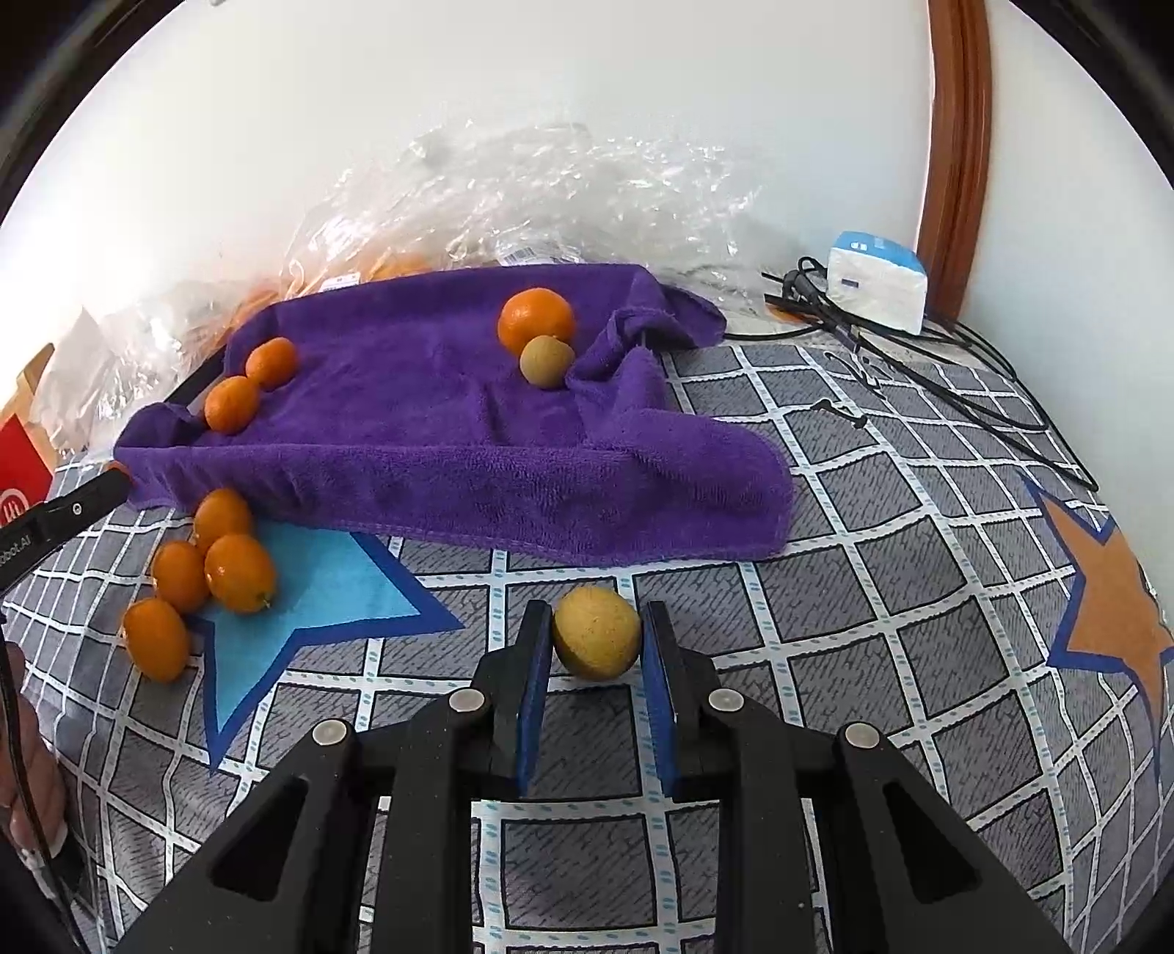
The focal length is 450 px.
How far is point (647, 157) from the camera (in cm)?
28.9
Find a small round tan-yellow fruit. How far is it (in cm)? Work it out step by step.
Pixel: (544, 362)
Edges: (535, 385), (555, 337)
Span in pixels = sqrt((555 - 535)**2 + (385 - 337)**2) = 52 px
Real span ~ 2.5 cm
Distance = focal length * real span / span in pixels = 450 * 2.5 / 52 = 21.6 cm
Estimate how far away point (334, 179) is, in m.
0.33
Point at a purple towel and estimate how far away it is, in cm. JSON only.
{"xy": [409, 425], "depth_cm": 20.7}
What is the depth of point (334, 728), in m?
0.06
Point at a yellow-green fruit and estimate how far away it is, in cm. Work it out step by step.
Pixel: (596, 627)
Edges: (593, 680), (599, 587)
Span in pixels = sqrt((599 - 593)**2 + (680 - 587)**2) = 93 px
Real span ~ 2.4 cm
Distance = focal length * real span / span in pixels = 450 * 2.4 / 93 = 11.6 cm
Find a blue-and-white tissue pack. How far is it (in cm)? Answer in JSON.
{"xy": [878, 279], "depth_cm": 28.0}
